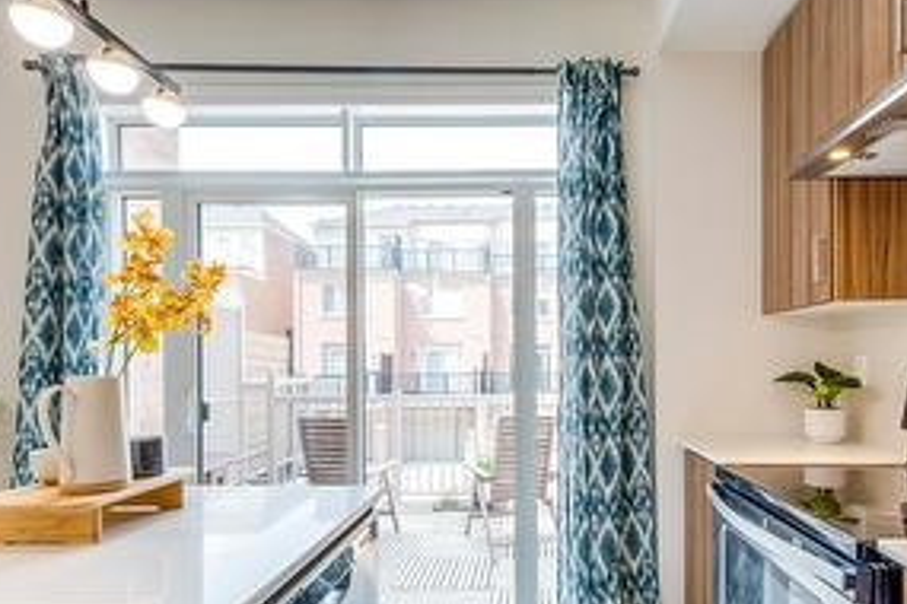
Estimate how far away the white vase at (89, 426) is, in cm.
156.2
